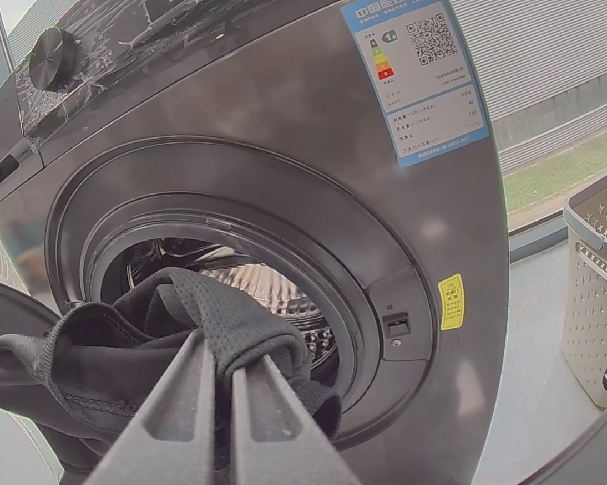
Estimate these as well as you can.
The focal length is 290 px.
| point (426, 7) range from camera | 144 mm |
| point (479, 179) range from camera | 194 mm |
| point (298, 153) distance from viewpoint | 194 mm |
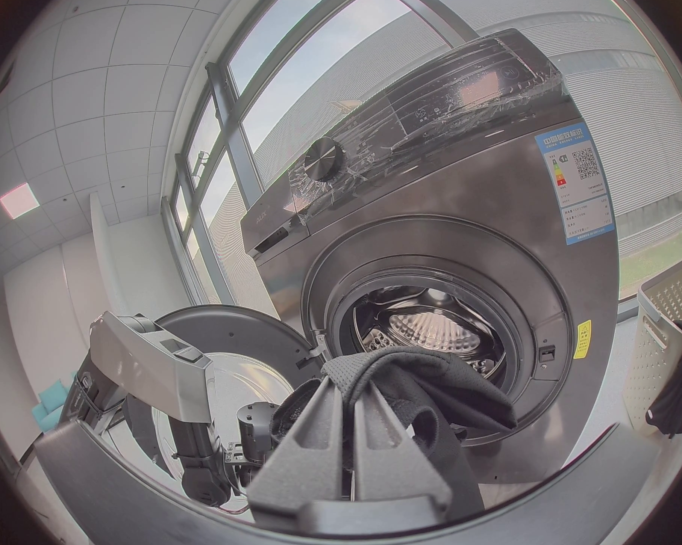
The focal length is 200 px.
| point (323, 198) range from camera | 263 mm |
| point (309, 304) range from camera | 380 mm |
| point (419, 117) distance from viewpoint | 162 mm |
